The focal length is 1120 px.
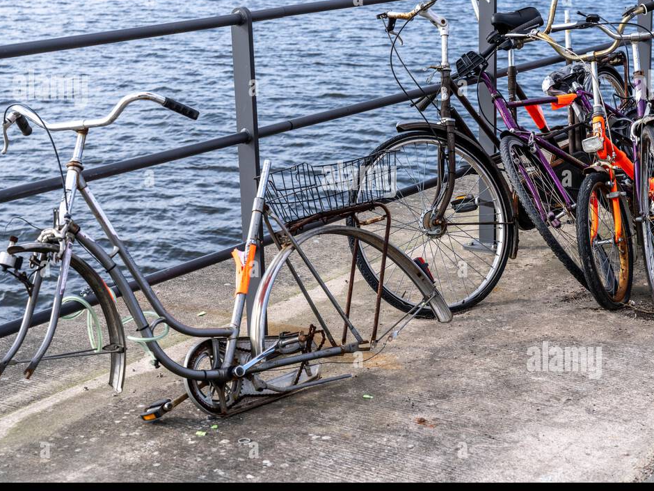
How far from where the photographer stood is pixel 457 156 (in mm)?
4933

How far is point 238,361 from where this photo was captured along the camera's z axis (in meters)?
3.89

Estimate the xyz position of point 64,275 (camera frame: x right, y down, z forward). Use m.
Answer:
(-0.78, 0.09, 3.35)

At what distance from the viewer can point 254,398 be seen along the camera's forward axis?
397cm

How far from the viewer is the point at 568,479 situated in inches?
132

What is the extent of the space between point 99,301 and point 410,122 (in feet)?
5.69

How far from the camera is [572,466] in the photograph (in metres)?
3.41

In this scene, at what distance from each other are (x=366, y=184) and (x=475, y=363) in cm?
88

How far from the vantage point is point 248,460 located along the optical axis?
3558 millimetres

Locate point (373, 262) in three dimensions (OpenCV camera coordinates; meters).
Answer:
(0.21, 0.08, 5.08)

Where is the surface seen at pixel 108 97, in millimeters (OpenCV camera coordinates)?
(-3737, -2532, 19125)

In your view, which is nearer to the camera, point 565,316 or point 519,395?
point 519,395

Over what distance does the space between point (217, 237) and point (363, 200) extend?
27.0 feet

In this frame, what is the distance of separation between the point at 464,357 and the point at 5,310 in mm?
7756

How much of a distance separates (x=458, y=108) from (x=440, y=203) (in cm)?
1085

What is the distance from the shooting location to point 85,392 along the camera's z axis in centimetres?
415

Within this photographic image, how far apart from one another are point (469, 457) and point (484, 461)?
0.18 feet

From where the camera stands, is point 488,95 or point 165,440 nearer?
point 165,440

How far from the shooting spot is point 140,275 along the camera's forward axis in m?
3.66

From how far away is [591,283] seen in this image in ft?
15.1

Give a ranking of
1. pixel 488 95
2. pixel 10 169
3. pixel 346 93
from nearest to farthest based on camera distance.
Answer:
pixel 488 95
pixel 10 169
pixel 346 93

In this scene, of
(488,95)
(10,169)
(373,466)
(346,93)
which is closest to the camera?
(373,466)

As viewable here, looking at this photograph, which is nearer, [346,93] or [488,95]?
[488,95]
